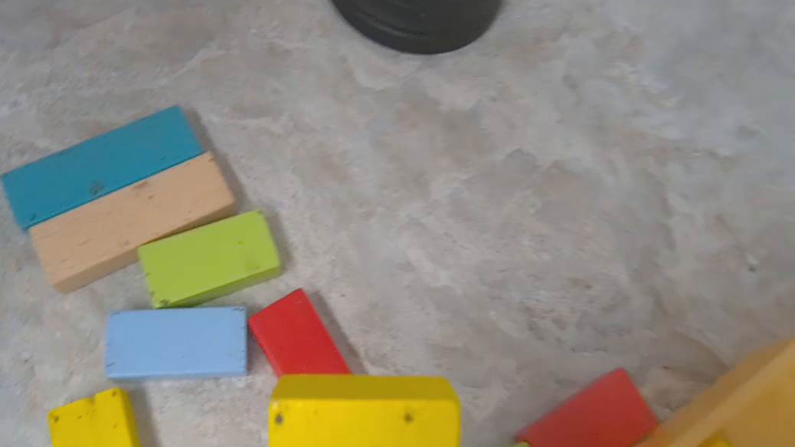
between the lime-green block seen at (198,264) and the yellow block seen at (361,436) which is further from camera The lime-green block.
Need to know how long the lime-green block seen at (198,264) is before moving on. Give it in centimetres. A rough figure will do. Approximately 6 cm.
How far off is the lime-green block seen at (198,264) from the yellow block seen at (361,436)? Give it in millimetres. Approximately 182 mm.
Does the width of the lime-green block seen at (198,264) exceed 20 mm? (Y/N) Y.
